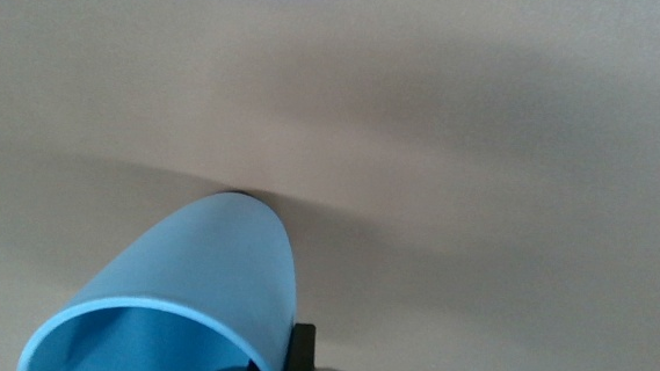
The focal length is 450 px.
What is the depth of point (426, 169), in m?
0.207
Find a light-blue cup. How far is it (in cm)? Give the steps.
Location: (194, 303)
Edge pixels: (65, 306), (289, 332)
Apparent span = √((289 − 65)² + (332 − 306)²) = 226 px
True span ≈ 6.7 cm
Distance from the camera = focal length × true span / apparent span = 450 × 6.7 / 226 = 13.3 cm
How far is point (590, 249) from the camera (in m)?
0.222
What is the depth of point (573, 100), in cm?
19.0
